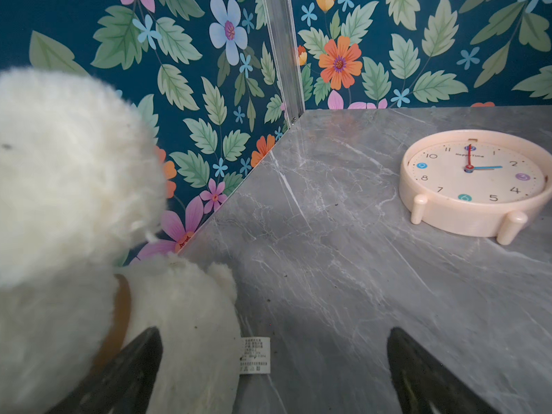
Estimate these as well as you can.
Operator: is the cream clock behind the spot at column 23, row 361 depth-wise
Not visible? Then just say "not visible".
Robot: yes
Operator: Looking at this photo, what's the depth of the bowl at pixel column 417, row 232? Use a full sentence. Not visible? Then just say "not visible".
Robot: not visible
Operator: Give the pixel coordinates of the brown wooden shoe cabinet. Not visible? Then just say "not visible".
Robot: not visible
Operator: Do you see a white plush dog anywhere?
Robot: yes
